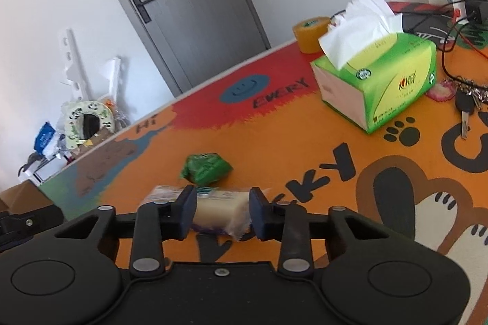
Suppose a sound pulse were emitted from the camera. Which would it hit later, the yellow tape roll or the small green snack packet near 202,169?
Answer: the yellow tape roll
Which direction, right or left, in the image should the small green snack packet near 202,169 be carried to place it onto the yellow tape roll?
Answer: right
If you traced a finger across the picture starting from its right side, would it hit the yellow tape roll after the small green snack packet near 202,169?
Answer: no
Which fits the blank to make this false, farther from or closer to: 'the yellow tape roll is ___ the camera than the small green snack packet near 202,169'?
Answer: closer to
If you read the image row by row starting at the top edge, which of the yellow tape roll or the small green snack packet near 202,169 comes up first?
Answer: the yellow tape roll
